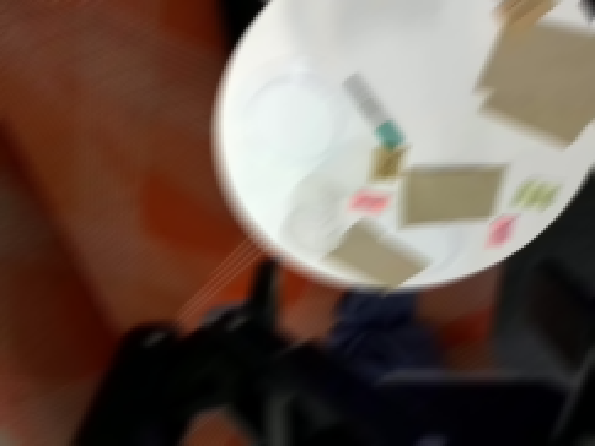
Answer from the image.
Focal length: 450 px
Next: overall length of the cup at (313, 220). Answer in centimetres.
12.3
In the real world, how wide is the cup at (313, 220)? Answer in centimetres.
8.5
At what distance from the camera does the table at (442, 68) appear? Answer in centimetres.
65.0
